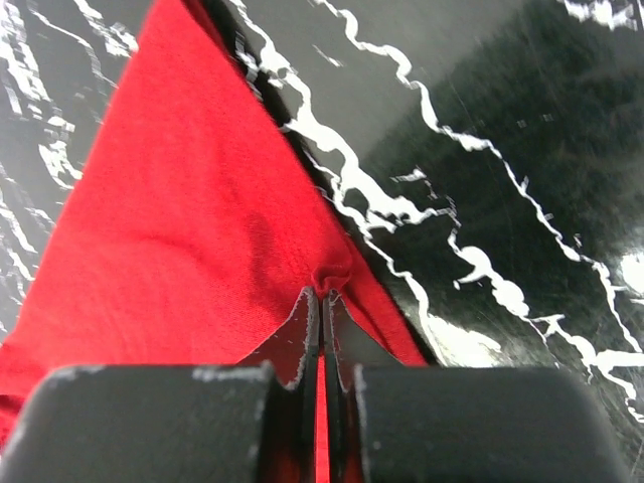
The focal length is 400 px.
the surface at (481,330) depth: 5.4 in
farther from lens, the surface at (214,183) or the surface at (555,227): the surface at (214,183)
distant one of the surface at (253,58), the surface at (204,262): the surface at (204,262)
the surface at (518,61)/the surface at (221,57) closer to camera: the surface at (518,61)
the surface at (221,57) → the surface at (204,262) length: 3.8 in
